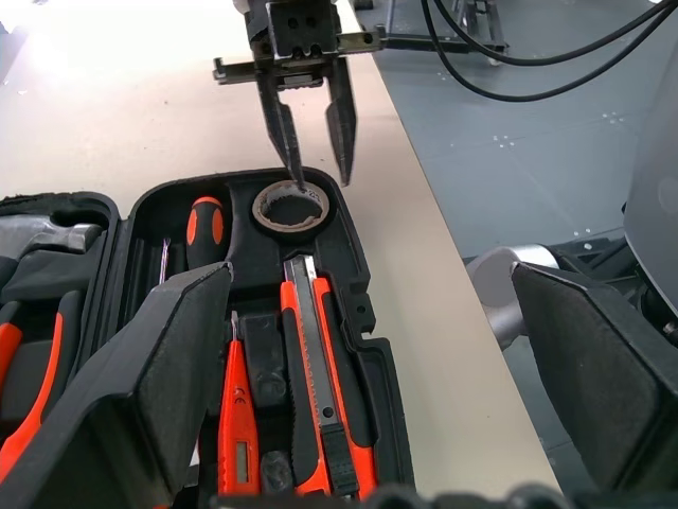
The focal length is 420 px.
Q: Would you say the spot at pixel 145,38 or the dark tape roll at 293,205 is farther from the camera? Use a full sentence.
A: Of the spot at pixel 145,38 and the dark tape roll at 293,205, the one sitting further away is the spot at pixel 145,38.
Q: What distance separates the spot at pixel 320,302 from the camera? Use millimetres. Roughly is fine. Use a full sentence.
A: Seen from the camera, the spot at pixel 320,302 lies at a depth of 235 millimeters.
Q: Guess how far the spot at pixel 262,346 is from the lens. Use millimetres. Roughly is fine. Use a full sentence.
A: As far as I can tell, the spot at pixel 262,346 is 220 millimeters from the camera.
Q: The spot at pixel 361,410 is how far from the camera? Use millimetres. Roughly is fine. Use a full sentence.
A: The distance from the camera to the spot at pixel 361,410 is 204 millimeters.
